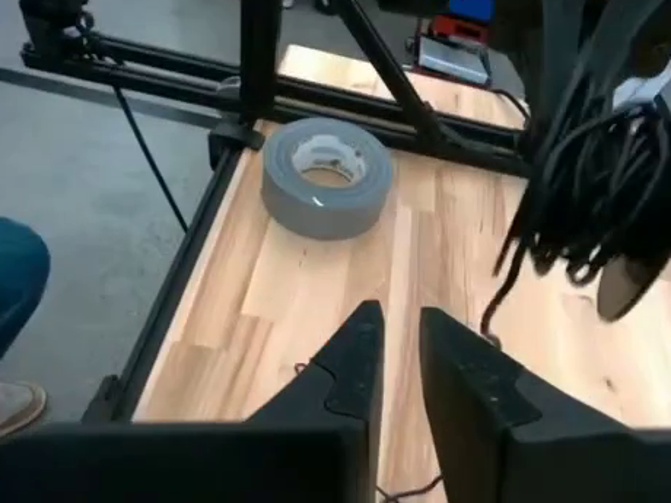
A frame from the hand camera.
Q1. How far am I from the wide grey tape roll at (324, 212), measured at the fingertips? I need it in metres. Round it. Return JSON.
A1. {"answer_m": 0.35}

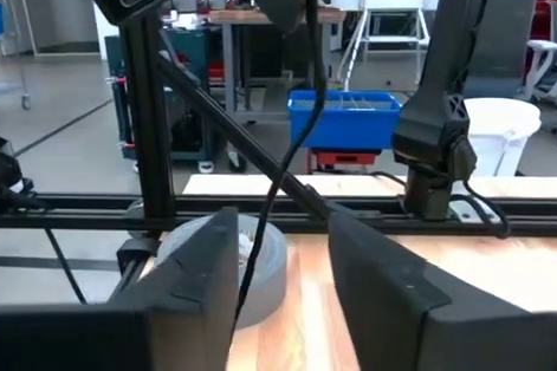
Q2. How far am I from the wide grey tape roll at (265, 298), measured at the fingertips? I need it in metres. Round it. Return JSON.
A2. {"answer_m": 0.28}

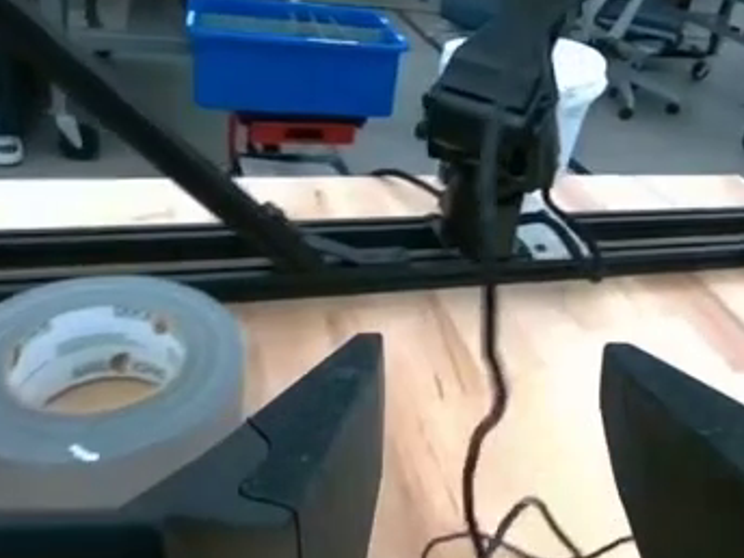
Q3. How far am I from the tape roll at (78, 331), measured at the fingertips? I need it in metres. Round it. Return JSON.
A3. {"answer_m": 0.32}

